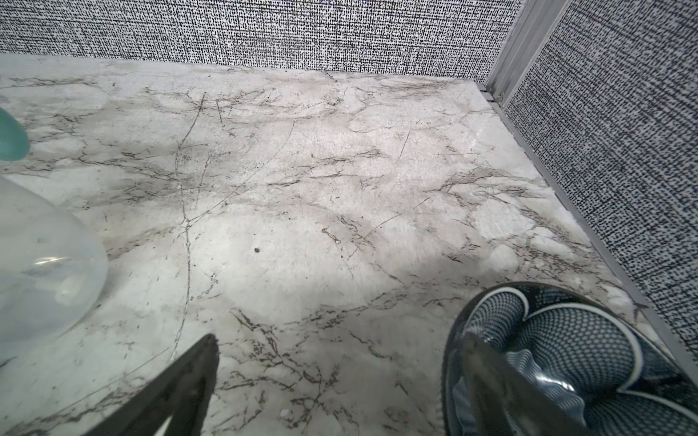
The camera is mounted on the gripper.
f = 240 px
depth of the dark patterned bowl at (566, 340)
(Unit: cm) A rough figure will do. Approximately 13 centimetres.
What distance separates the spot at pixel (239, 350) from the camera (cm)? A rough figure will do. Approximately 15 centimetres.
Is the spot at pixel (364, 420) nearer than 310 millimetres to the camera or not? Yes.
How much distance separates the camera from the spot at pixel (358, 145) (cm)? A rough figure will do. Approximately 27 centimetres.
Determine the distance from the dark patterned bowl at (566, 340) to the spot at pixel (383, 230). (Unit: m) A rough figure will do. Approximately 0.12 metres.
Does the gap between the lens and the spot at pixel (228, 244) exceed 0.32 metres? No.
